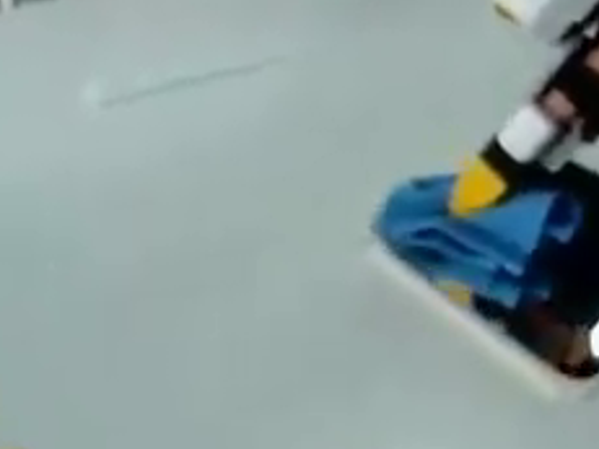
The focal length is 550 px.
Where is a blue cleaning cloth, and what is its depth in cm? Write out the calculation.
Location: (486, 247)
Endpoints: (390, 196), (536, 251)
Size in the image = √((536 - 390)² + (251 - 196)²) = 156 px
Real size ≈ 9.9 cm
Distance from the camera = focal length · real size / size in the image = 550 · 9.9 / 156 = 34.9 cm
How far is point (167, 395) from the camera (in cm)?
25.2
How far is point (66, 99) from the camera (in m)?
0.540
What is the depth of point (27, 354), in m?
0.263
